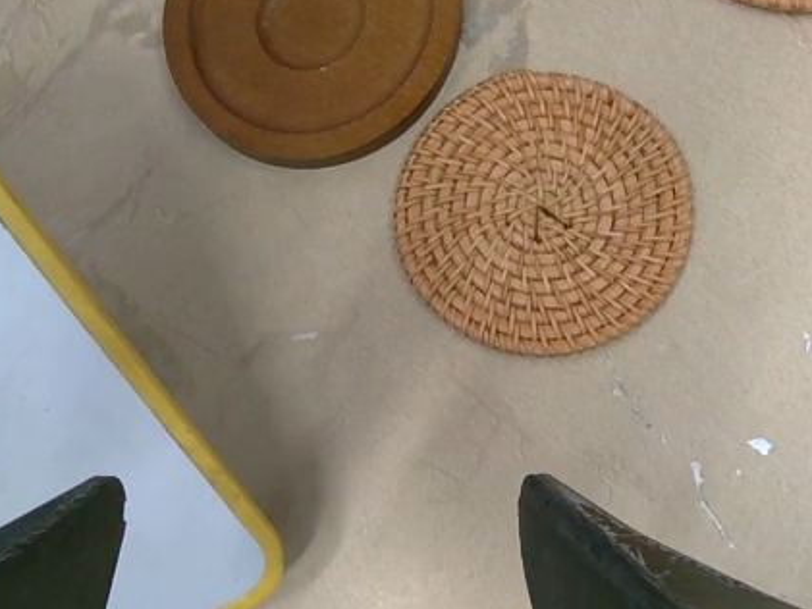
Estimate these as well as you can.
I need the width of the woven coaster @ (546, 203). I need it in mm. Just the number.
98
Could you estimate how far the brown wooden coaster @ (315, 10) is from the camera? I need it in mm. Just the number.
272
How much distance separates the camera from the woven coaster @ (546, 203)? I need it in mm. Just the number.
255
